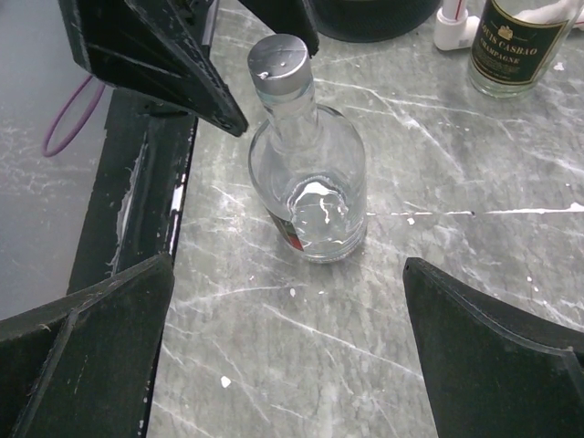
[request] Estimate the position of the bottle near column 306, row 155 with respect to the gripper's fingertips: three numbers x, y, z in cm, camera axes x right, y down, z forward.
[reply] (0.9, -5.9, 10.9)
